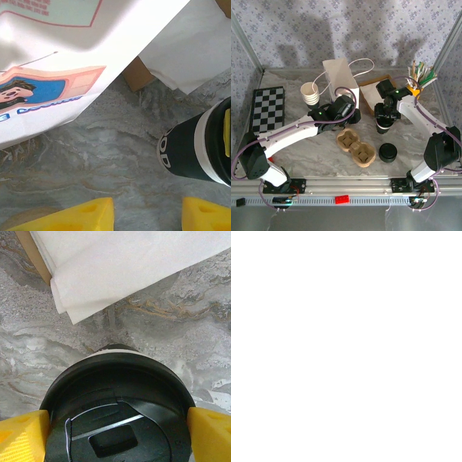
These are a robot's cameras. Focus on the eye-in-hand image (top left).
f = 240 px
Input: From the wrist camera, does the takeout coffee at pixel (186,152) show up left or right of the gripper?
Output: right
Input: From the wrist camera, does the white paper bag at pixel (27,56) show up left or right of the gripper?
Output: left
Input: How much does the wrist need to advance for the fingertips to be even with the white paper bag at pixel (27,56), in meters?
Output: 0.015 m
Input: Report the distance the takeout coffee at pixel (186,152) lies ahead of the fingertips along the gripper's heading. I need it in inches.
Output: 5.5 in
